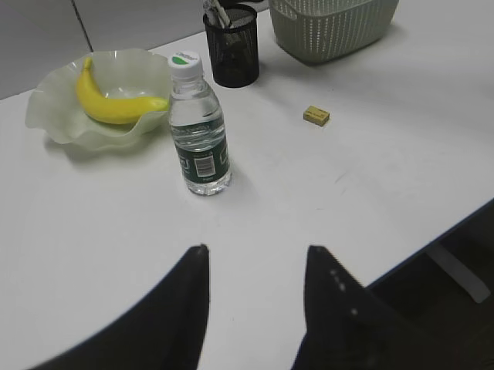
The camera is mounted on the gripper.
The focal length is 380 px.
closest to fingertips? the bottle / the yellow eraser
bottle
